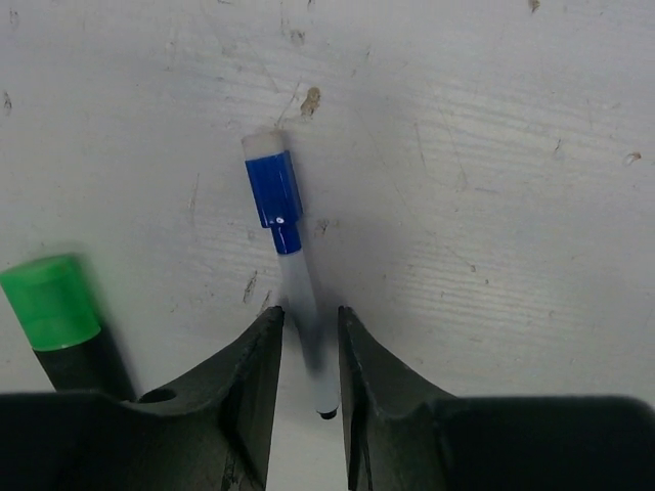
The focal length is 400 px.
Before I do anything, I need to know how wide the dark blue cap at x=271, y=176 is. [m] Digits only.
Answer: 0.014
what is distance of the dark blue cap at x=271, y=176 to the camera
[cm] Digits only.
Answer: 12.6
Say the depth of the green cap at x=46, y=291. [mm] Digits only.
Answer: 146
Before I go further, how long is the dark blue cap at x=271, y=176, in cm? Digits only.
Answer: 3.3
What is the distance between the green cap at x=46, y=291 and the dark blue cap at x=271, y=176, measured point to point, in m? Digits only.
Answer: 0.097
